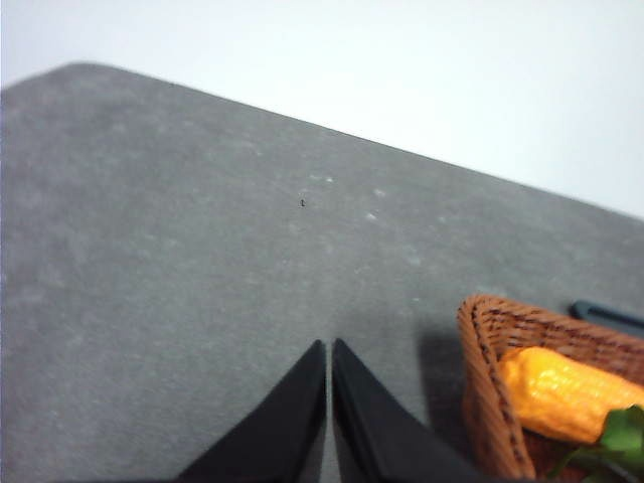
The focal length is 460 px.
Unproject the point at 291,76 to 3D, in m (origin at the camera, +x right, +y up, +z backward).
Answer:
(-0.066, 0.250, -0.697)

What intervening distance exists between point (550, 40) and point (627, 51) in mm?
121

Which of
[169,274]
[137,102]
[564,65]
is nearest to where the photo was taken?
[169,274]

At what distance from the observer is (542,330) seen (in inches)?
12.33

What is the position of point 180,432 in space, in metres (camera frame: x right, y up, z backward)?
(-0.079, -0.098, -0.235)

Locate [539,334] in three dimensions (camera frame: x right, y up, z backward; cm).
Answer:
(14.0, -6.4, -31.4)

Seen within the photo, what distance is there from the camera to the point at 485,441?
234 mm

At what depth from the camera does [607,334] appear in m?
0.32

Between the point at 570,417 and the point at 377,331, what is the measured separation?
13.6cm

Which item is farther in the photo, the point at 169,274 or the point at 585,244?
the point at 585,244

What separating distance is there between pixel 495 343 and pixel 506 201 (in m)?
0.43

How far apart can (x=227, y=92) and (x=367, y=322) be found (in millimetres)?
497

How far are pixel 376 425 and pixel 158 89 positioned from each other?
68.1cm

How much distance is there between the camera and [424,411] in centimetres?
29.6

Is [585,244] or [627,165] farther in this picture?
[627,165]

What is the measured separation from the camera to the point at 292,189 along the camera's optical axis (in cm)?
51.2

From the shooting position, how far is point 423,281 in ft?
1.41

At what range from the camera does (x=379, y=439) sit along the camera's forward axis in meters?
0.08

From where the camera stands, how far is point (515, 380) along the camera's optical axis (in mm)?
270

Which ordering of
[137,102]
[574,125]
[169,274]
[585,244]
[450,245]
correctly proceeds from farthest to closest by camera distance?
1. [574,125]
2. [585,244]
3. [137,102]
4. [450,245]
5. [169,274]

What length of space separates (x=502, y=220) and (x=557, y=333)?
33.0cm

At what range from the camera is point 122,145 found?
18.74 inches

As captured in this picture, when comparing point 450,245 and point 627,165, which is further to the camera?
point 627,165
